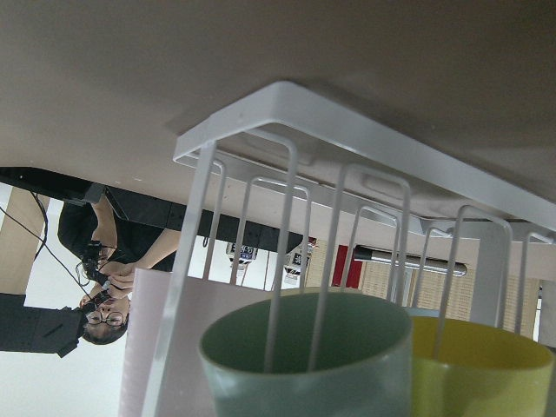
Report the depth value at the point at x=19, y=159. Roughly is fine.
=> 52 cm
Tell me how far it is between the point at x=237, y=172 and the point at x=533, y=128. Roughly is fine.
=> 17 cm
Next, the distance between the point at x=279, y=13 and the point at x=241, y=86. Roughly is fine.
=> 5 cm
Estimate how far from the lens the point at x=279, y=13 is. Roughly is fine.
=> 10 cm
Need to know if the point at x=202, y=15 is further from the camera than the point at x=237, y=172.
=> no
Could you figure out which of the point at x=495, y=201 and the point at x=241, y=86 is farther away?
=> the point at x=495, y=201
